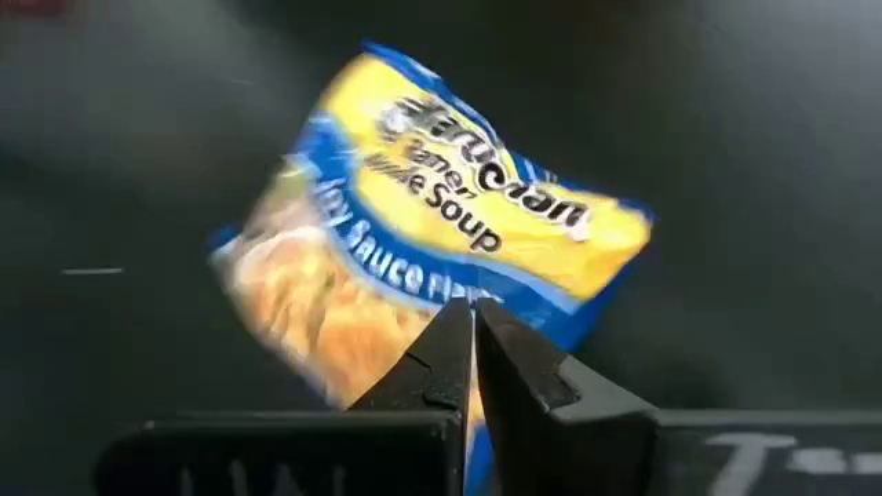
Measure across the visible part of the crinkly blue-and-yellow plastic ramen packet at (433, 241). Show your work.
Real span ≈ 12.5 cm
Edges: (328, 400), (501, 141)
Span in the image = √((501 − 328)² + (400 − 141)²) = 311 px
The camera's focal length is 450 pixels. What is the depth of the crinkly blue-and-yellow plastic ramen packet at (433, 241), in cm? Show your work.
Distance = focal length × real span ÷ span in the image = 450 × 12.5 ÷ 311 = 18.1 cm
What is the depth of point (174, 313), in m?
0.21
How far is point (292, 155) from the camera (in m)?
0.21
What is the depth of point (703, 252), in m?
0.16
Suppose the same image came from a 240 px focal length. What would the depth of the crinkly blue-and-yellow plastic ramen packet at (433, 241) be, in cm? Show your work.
Distance = focal length × real span ÷ span in the image = 240 × 12.5 ÷ 311 = 9.6 cm
